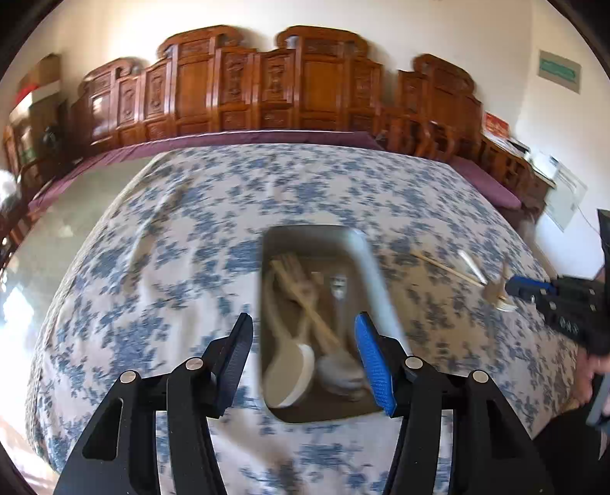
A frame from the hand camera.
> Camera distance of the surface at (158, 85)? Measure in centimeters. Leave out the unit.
93.4
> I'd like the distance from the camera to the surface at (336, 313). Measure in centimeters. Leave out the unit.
25.2
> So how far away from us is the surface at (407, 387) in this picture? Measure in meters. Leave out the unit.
0.065
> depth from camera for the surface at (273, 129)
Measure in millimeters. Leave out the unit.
1169
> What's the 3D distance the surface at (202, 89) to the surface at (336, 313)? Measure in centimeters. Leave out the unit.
134.8
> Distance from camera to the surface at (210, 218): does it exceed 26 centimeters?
yes
